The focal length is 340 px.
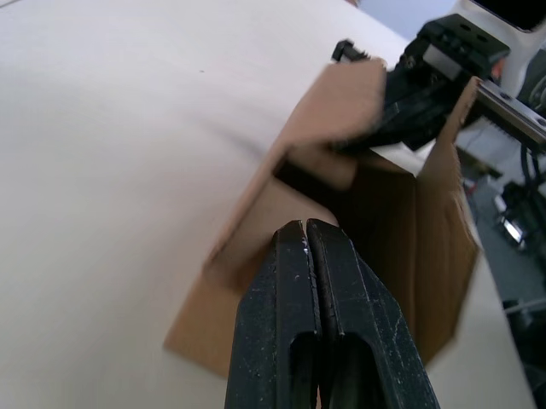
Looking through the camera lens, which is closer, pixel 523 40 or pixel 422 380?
pixel 422 380

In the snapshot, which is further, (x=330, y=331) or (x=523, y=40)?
(x=523, y=40)

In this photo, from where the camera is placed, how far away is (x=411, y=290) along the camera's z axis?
0.098 m

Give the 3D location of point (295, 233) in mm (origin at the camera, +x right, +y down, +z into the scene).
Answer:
(5, 7, 82)

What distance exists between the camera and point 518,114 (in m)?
0.151

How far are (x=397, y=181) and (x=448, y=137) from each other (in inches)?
1.19

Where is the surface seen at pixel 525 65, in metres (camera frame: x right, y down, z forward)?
(0.116, -0.064, 0.154)

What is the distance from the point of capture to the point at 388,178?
15.7cm

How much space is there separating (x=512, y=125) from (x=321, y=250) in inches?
5.30

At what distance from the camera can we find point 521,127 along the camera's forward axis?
149mm

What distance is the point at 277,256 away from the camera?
73mm

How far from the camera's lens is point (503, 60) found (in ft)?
0.522

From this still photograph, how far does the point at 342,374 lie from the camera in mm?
58

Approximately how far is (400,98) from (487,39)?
0.164 feet

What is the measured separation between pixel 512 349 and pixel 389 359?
229mm

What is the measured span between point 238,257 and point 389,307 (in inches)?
1.72

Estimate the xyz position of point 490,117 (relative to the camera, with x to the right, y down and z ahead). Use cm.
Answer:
(10.3, -4.1, 15.8)

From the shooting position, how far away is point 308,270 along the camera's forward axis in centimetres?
6.8

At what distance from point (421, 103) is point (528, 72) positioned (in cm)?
5.7

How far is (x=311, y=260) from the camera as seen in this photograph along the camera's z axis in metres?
0.071
